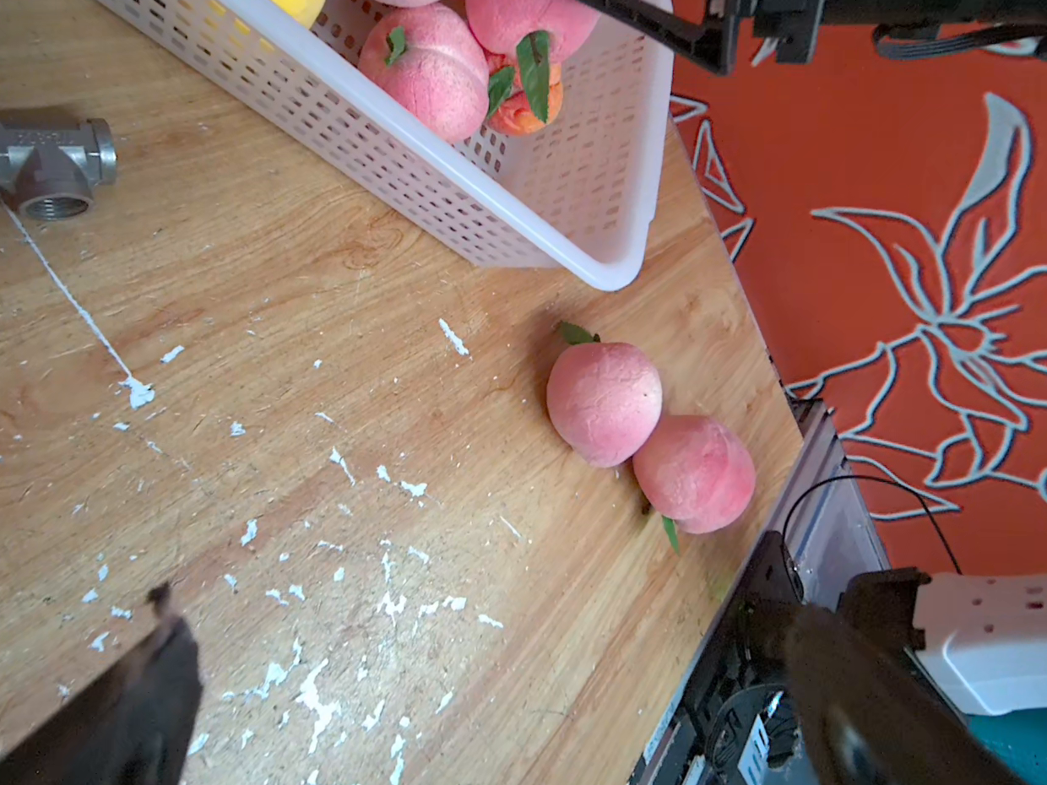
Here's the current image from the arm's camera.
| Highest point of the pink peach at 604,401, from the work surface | 70 mm |
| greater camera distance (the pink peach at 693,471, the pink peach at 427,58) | The pink peach at 693,471 |
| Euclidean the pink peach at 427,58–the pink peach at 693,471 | 296 mm |
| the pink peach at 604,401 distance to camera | 348 mm |
